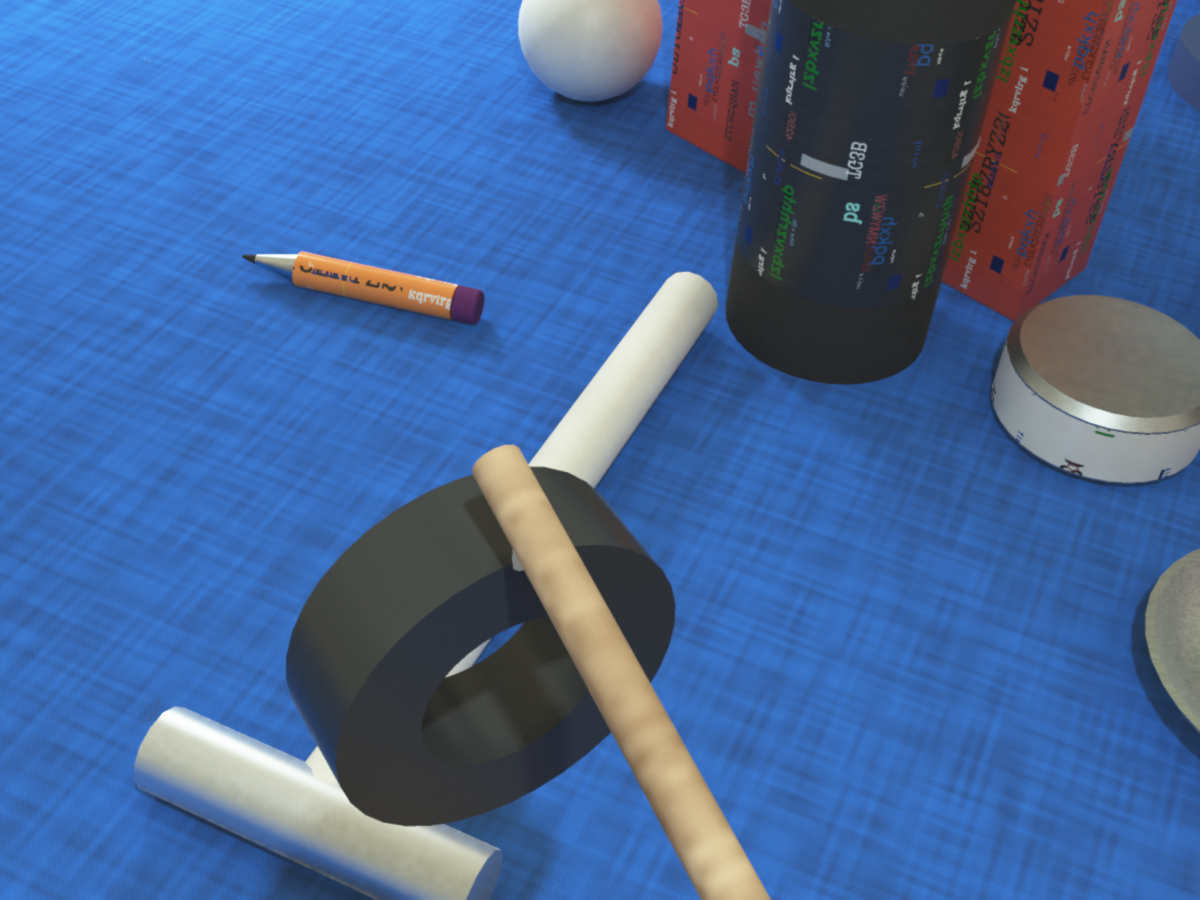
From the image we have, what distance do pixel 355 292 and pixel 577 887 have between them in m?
0.293

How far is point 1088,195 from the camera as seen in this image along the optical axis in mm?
661

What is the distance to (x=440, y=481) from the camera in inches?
22.79

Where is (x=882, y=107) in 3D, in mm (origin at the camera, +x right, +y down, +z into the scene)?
(101, -123, 549)

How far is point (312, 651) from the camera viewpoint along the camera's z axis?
0.227 meters

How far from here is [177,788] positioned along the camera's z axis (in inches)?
17.75

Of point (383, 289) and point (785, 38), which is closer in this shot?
point (785, 38)

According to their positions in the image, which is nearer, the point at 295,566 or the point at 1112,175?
the point at 295,566

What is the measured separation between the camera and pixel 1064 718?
20.25 inches

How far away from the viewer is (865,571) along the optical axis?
1.832 ft

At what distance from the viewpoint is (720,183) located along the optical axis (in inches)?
29.28

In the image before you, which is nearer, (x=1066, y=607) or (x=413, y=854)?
(x=413, y=854)

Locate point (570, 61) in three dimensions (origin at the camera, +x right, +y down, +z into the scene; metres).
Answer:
(-0.014, -0.190, 0.750)

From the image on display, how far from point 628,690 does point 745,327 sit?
46.0 centimetres

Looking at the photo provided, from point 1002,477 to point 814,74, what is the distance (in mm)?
174

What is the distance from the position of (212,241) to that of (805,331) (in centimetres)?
26.7

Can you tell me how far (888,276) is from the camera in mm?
601
